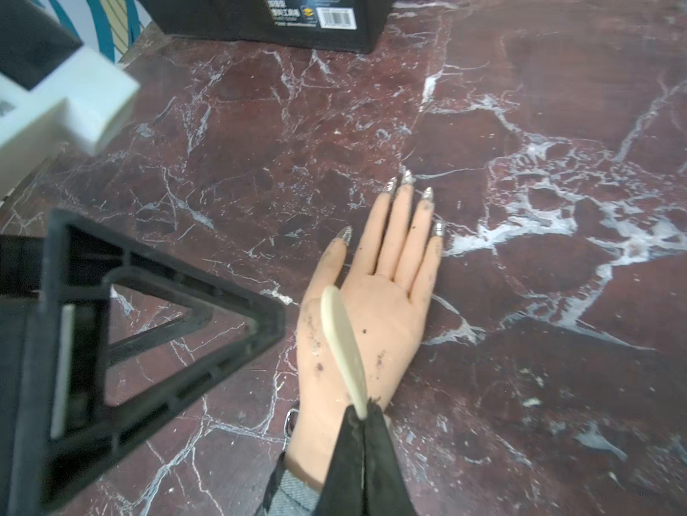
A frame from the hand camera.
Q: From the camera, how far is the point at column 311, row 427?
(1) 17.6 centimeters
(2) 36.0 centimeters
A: 1
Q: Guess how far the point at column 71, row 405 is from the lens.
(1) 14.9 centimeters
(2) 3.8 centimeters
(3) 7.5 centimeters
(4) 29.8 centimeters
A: 3
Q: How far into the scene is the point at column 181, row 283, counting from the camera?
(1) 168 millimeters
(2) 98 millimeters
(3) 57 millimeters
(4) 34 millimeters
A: 2
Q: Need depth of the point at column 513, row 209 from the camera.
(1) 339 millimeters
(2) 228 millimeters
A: 2
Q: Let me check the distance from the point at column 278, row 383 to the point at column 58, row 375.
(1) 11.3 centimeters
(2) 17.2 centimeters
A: 2
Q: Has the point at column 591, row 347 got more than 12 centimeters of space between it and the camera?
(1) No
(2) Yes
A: 2
